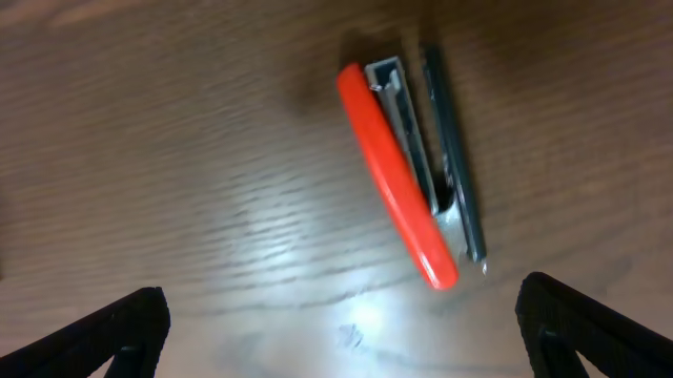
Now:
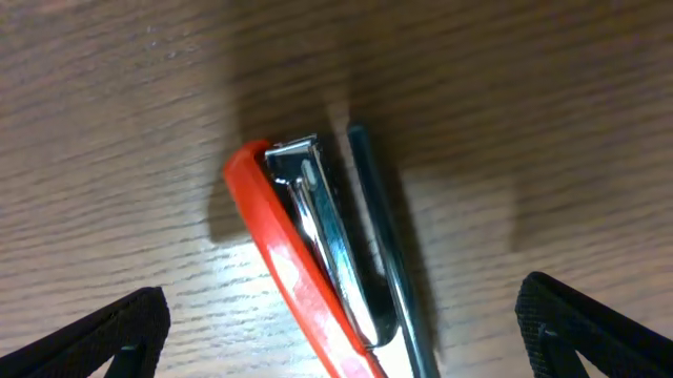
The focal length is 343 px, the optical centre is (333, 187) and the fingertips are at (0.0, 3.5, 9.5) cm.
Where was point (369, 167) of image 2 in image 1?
[438, 80]
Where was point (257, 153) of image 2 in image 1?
[359, 67]
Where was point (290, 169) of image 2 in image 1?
[382, 77]
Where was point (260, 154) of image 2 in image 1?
[362, 68]
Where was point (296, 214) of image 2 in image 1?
[385, 111]
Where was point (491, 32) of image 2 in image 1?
out of view
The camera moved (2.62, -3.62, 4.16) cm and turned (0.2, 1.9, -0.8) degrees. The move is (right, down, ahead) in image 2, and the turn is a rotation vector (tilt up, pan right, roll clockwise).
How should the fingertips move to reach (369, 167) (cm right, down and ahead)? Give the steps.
Match in image 1: (438, 80)
Lens distortion: small
Corrected for the turn = (438, 80) rotated by (-0.2, -1.9, 0.8) degrees = (427, 84)
Parallax in y = 84 - 167 = -83 px
Pixels from centre = 84 - 187 = -103 px
Depth = (focal length * move down - pixels from centre * move ahead) / parallax = (343 * (-3.62) - (-103) * 4.16) / (-83) = (-1241.66 - (-428.48)) / (-83) = -813.18 / (-83) = 9.8 cm
Right of the camera = (x - centre x) * depth / focal length = (369 - 333) * 9.8 / 343 = 1.0 cm
Down from the camera = (y - centre y) * depth / focal length = (167 - 187) * 9.8 / 343 = -0.6 cm
From the fingertips = (right, down, depth) - fingertips = (1.0, -0.6, 9.8) - (0.0, 3.5, 9.5) = (1.0, -4.1, 0.3) cm
Between the fingers? no
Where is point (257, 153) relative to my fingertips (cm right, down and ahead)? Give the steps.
Match in image 1: (359, 67)
Lens distortion: small
Corrected for the turn = (359, 67) rotated by (-0.2, -1.9, 0.8) degrees = (349, 69)
Parallax in x = 349 - 257 = 92 px
Pixels from centre = 349 - 333 = 16 px
Depth = (focal length * move right - pixels from centre * move ahead) / parallax = (343 * 2.62 - 16 * 4.16) / 92 = (898.66 - 66.56) / 92 = 832.1 / 92 = 9.0 cm
Right of the camera = (x - centre x) * depth / focal length = (257 - 333) * 9.0 / 343 = -2.0 cm
Down from the camera = (y - centre y) * depth / focal length = (153 - 187) * 9.0 / 343 = -0.9 cm
From the fingertips = (right, down, depth) - fingertips = (-2.0, -0.9, 9.0) - (0.0, 3.5, 9.5) = (-2.0, -4.4, -0.5) cm
Between the fingers? no
